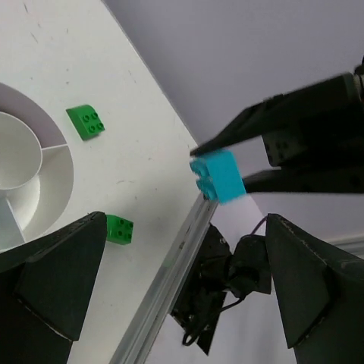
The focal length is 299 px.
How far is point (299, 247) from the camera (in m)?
0.099
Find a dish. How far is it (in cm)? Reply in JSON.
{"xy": [64, 173], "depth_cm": 30.0}
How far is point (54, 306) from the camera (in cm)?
9.7
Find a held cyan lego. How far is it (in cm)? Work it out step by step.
Position in the image: (217, 175)
Endpoints: (209, 153), (226, 203)
Size in the image = √((226 - 209)² + (203 - 153)²) = 53 px
Physical size ≈ 3.6 cm
Depth = focal length · physical size / size in the image = 299 · 3.6 / 53 = 20.3 cm
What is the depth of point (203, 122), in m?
0.688
